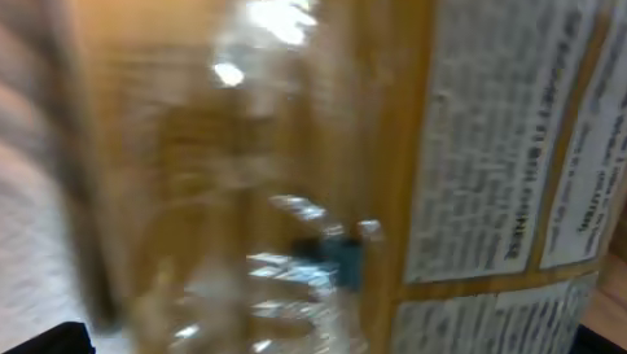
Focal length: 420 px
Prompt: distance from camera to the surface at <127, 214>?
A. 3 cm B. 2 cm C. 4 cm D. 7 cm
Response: D. 7 cm

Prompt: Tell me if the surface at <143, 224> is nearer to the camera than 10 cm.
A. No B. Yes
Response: B. Yes

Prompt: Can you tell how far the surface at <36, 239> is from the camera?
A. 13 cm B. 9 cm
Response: B. 9 cm

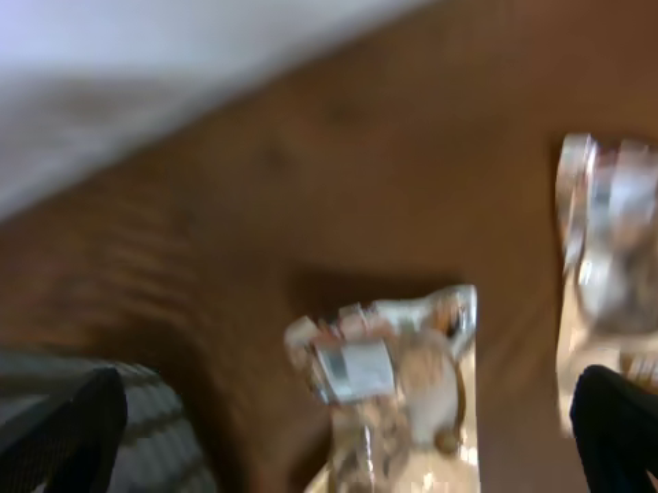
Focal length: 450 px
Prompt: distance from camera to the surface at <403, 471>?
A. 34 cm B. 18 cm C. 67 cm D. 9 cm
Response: A. 34 cm

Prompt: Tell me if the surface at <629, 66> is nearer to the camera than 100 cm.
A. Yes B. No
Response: A. Yes

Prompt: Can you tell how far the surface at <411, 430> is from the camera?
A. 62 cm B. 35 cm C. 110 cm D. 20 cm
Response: B. 35 cm

